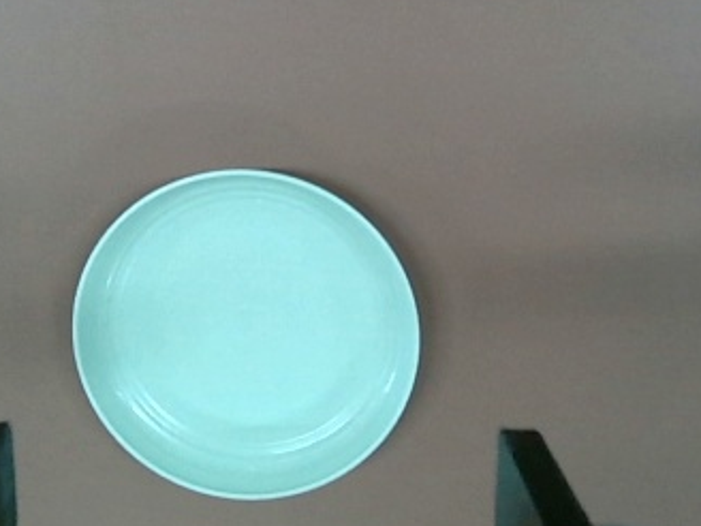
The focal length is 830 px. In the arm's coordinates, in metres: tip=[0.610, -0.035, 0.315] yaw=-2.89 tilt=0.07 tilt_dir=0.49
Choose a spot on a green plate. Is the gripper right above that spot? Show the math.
Green plate: pixel (248, 332)
Going straight down, the gripper lands at: (329, 178)
Gap right in the picture ≈ -0.050 m
Gap up in the picture ≈ -0.093 m
Picture right, in the arm's axes = (cos(yaw), sin(yaw)) = (cos(-2.89), sin(-2.89)) = (-0.969, -0.249)
Picture up, in the arm's axes = (-sin(yaw), cos(yaw)) = (0.249, -0.969)
Move = gap right · picture right + gap up · picture up = -0.050 · (-0.969, -0.249) + (-0.093) · (0.249, -0.969) = (0.025, 0.103) m
Goal = tip + move = (0.610, -0.035) + (0.025, 0.103) = (0.635, 0.068) m
Distance to move = √(0.025² + 0.103²) = 0.106 m
Lined up (within 0.02 m)? 0.106 ≥ 0.02, so no
